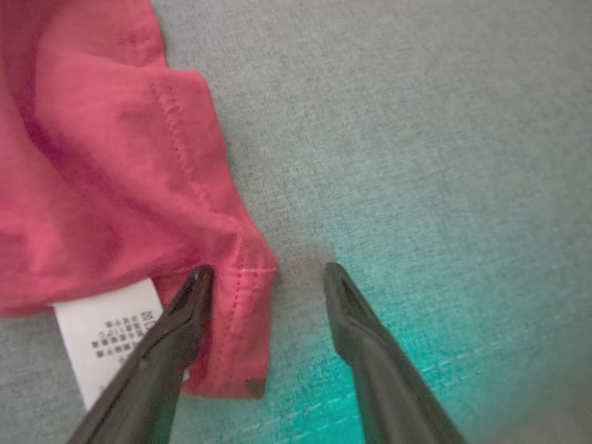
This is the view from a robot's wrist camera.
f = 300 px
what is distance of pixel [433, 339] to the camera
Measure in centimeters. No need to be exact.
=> roughly 10 centimetres
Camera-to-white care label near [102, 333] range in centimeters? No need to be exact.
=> roughly 8 centimetres
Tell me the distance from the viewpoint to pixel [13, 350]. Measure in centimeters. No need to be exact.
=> roughly 8 centimetres
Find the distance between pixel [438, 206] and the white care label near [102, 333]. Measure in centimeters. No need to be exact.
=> roughly 11 centimetres
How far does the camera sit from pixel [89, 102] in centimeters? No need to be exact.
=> roughly 10 centimetres
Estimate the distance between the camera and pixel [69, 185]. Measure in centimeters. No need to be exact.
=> roughly 10 centimetres
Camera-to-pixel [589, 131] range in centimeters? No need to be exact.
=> roughly 12 centimetres
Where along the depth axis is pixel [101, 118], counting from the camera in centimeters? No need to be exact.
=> roughly 10 centimetres
